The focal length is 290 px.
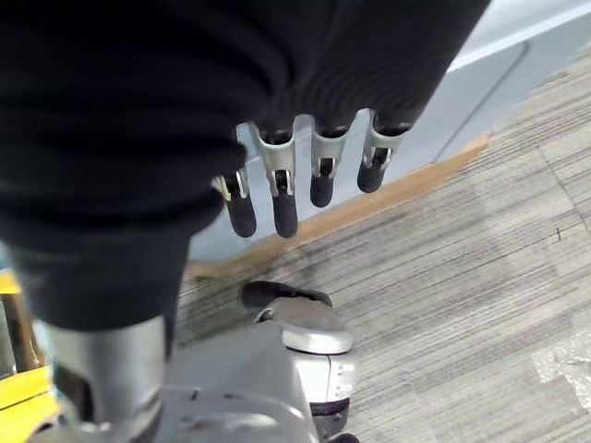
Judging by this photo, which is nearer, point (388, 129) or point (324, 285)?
point (388, 129)

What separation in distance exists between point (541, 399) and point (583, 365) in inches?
4.08

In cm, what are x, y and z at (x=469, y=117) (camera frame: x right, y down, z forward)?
(18.5, -11.8, 28.9)

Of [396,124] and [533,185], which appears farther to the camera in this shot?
[533,185]

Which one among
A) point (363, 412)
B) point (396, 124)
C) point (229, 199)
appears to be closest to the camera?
point (396, 124)

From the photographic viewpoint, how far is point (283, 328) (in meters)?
0.26

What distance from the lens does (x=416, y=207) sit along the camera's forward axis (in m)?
0.57

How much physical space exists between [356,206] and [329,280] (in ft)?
0.51

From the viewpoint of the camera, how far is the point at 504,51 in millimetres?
182

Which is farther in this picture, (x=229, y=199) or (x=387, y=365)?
(x=387, y=365)

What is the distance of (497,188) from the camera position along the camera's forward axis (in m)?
0.56

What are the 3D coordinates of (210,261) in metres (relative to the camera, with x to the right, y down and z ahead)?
(-0.126, 0.043, 0.516)

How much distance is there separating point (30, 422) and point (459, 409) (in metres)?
0.67

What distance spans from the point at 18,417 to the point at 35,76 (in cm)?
51.3

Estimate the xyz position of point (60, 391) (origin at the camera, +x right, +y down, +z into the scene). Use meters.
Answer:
(-0.059, 0.041, 0.079)

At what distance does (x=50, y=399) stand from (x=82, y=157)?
477mm

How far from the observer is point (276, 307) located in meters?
0.30

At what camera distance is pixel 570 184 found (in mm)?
564

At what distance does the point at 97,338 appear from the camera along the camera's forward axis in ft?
0.21

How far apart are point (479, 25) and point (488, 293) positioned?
0.52m

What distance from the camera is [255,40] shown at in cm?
6.2

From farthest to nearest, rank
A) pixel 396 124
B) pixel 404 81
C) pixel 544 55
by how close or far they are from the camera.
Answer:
pixel 544 55 > pixel 396 124 > pixel 404 81

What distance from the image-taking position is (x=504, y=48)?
0.586 ft
